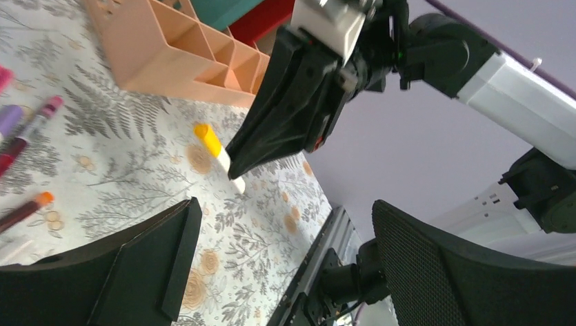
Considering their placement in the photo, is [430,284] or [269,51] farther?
[269,51]

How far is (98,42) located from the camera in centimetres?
35.1

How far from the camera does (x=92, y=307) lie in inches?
2.67

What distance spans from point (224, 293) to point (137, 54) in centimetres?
29.1

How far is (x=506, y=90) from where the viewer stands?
288 mm

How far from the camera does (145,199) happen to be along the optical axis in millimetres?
314

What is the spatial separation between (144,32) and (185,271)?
0.294 metres

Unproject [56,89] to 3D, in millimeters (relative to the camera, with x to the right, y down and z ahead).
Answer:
(-223, -71, 283)

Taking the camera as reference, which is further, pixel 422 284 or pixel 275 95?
pixel 275 95

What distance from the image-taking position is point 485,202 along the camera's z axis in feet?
1.311

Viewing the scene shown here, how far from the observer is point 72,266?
0.063m

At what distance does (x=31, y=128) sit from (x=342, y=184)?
27.44 inches

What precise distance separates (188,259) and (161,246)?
0.101 feet

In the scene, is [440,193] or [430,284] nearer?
[430,284]

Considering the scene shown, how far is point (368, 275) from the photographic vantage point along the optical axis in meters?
0.477

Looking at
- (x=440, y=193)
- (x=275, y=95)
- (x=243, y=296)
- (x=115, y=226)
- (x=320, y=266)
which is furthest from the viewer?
(x=440, y=193)

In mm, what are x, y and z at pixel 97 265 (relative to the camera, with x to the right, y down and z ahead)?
(-46, 24, 70)

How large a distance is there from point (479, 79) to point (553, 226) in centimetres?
22.0

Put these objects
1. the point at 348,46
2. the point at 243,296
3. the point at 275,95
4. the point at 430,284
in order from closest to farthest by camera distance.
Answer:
the point at 430,284 → the point at 348,46 → the point at 275,95 → the point at 243,296

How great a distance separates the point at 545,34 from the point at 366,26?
571 mm

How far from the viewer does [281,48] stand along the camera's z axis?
0.229 meters

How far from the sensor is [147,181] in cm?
32.6

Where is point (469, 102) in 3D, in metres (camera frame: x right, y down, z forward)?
(0.185, -0.061, 0.299)
